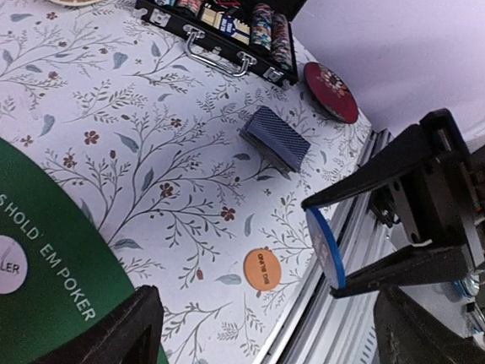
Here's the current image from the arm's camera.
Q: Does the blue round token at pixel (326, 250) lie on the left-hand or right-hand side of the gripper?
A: Right.
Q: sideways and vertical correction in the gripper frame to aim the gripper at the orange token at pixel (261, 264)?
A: Left by 0.3 inches / down by 6.0 inches.
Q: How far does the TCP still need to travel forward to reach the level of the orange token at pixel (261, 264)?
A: 6.4 inches.
